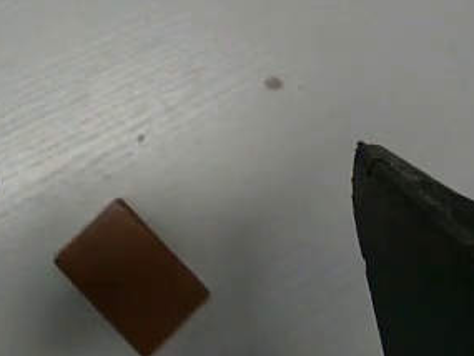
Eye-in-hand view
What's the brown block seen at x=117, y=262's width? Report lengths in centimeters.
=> 3.0 cm, roughly.
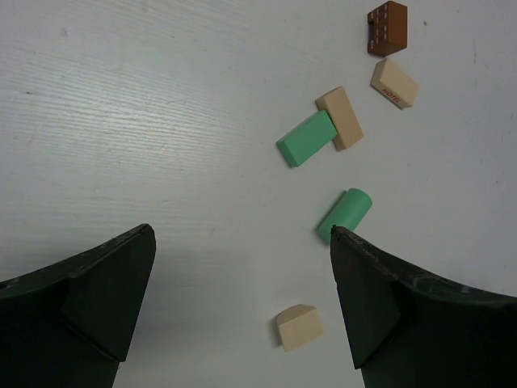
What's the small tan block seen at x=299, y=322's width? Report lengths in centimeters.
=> 4.4 cm, roughly.
